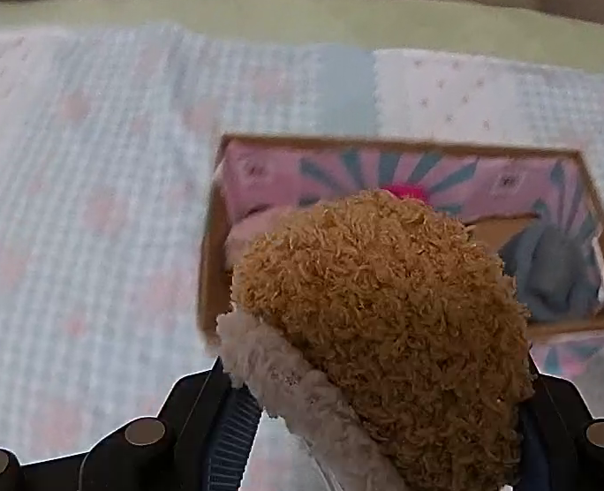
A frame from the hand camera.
Query: Find the depth of pixel x=320, y=17. Roughly is fine.
Result: 74 centimeters.
Query: If you measured straight from pixel x=123, y=307 to pixel x=320, y=17 with a ruler, what would you get? Roughly is fine.
Result: 50 centimeters.
Query: How much extra distance from the camera does pixel x=123, y=307 have compared with pixel x=296, y=411? Roughly is fine.
Result: 39 centimeters.
Query: Estimate, in the real 3D scene, the distance from pixel x=441, y=64 to pixel x=462, y=111. Roughly is fine.
Result: 9 centimeters.
Query: Tell me which of pixel x=462, y=111 and pixel x=474, y=214 is more distant from the lens.
Result: Pixel x=462, y=111.
Query: What's the z-distance of pixel x=184, y=237 from the camera? Roughly is fine.
Result: 52 centimeters.
Query: Please report the distance between the lens and pixel x=441, y=64. Roughly is fine.
Result: 68 centimeters.
